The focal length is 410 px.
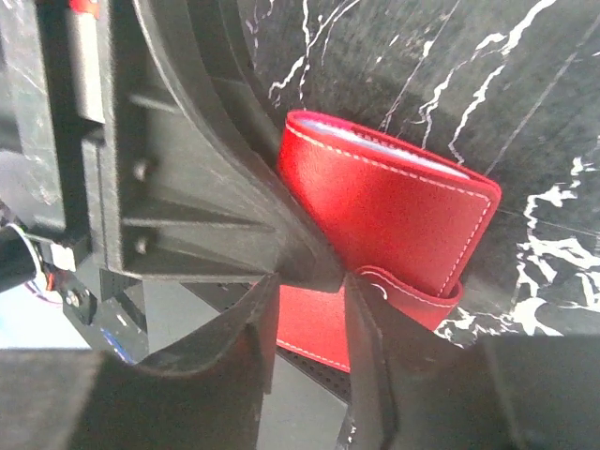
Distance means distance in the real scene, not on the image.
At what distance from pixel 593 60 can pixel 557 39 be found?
11mm

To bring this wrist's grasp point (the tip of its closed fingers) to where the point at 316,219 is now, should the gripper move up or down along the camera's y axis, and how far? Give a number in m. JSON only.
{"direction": "up", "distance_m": 0.022}

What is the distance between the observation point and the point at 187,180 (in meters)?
0.134

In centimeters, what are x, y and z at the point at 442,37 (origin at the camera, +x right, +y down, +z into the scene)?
(4.7, -6.1, 13.1)

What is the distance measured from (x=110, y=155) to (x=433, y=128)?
10.6 centimetres

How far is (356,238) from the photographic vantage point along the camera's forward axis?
0.465 ft

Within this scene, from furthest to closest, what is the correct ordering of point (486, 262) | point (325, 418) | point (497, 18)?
point (325, 418) → point (486, 262) → point (497, 18)

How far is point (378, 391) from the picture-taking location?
7.2 centimetres

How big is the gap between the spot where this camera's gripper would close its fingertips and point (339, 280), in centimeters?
1.0

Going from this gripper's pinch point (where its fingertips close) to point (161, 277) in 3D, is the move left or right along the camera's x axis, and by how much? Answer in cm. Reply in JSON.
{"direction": "left", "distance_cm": 5.3}

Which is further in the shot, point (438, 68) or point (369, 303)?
point (438, 68)

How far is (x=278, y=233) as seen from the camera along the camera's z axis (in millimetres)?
142

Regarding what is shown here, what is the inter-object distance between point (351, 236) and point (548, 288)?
7.2 centimetres

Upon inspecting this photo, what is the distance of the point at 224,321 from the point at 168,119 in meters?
0.063

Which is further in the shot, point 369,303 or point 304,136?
point 304,136

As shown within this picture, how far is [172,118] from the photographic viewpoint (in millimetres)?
122

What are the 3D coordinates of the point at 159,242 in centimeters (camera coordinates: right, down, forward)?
(-5.0, 0.6, 14.7)

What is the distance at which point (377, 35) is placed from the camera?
0.473ft

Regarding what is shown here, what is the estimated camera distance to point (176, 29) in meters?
0.106

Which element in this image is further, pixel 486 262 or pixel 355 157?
pixel 486 262

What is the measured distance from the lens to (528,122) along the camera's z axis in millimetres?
125

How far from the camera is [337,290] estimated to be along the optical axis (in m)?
0.153

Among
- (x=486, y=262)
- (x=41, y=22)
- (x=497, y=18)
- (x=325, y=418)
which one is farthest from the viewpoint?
(x=325, y=418)

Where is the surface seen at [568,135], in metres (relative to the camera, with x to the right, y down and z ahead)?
(0.082, -0.027, 0.119)

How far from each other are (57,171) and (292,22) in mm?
103

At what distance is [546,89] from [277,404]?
19.6cm

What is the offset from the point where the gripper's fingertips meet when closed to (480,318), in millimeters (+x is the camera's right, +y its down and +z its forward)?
(68, 17, 11)
